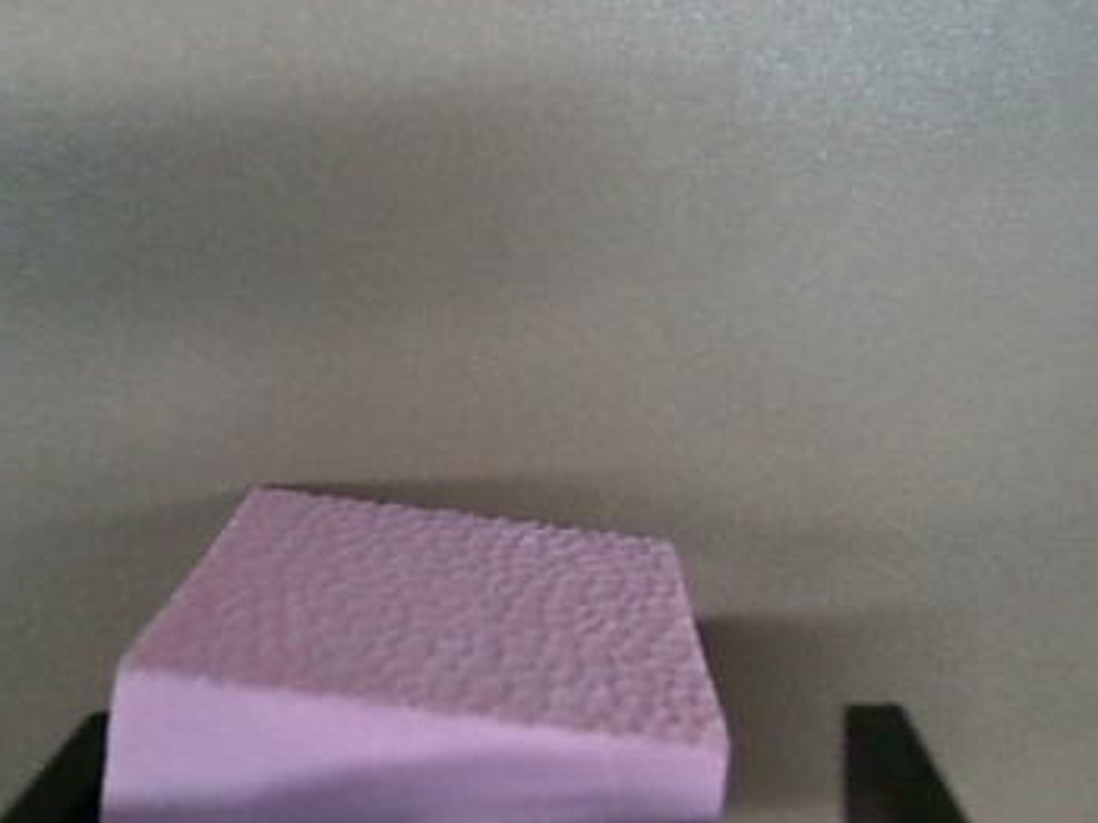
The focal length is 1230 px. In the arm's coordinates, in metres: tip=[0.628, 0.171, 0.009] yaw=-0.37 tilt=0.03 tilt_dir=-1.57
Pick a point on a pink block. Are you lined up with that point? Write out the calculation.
Pink block: at (418, 786)
Where the gripper would land: (501, 726)
Error right in the image ≈ -0.005 m
Error up in the image ≈ 0.018 m, ignoring height (the point only appears below the landing spot because of the viewpoint)
Image right, in the arm's axes = (cos(yaw), sin(yaw)) = (cos(-0.37), sin(-0.37)) = (0.932, -0.362)
Image up, in the arm's axes = (-sin(yaw), cos(yaw)) = (0.362, 0.932)
Move = error right × image right + error up × image up = -0.005 × (0.932, -0.362) + 0.018 × (0.362, 0.932) = (0.002, 0.019) m
New position = tip + move = (0.628, 0.171) + (0.002, 0.019) = (0.630, 0.190) m
Length of the move = √(0.002² + 0.019²) = 0.019 m
Lined up (within 0.02 m)? 0.019 < 0.02, so yes
